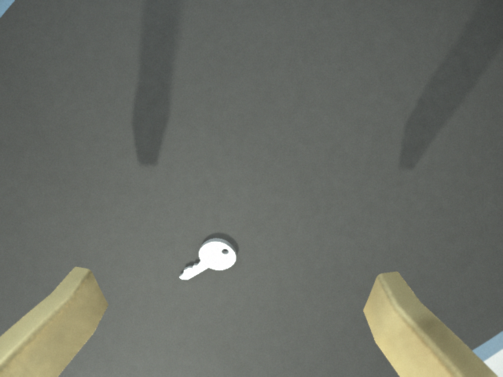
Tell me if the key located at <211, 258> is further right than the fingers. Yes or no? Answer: No
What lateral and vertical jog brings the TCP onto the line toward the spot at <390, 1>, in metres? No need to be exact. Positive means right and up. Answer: (0.07, 0.12)
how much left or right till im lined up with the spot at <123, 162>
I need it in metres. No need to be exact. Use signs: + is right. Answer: -0.05
